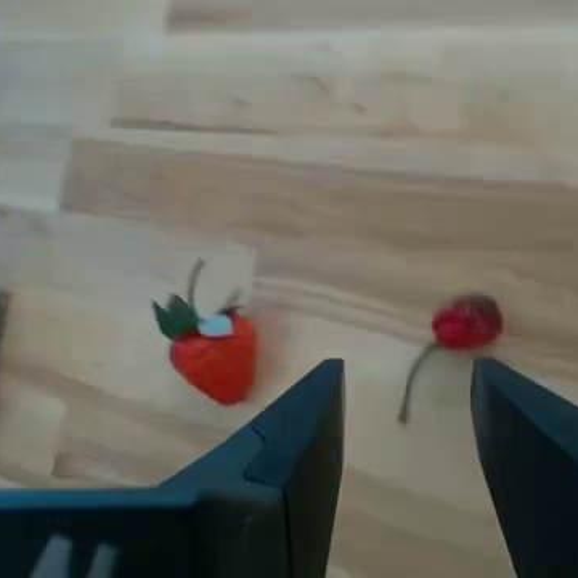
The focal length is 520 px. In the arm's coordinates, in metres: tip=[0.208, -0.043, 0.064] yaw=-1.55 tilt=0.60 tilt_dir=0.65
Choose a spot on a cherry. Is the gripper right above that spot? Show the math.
Cherry: at (466, 323)
Spot straight below the gripper: (479, 370)
Gap right in the picture ~ -0.002 m
Gap up in the picture ~ 0.015 m
Picture right, in the arm's axes = (cos(yaw), sin(yaw)) = (cos(-1.55), sin(-1.55)) = (0.021, -1.000)
Picture up, in the arm's axes = (-sin(yaw), cos(yaw)) = (1.000, 0.021)
Move = gap right * picture right + gap up * picture up = -0.002 * (0.021, -1.000) + 0.015 * (1.000, 0.021) = (0.015, 0.002) m
Goal = tip + move = (0.208, -0.043) + (0.015, 0.002) = (0.223, -0.041) m
Length of the move = sqrt(0.015**2 + 0.002**2) = 0.015 m
Lined up (within 0.02 m)? 0.015 < 0.02, so yes
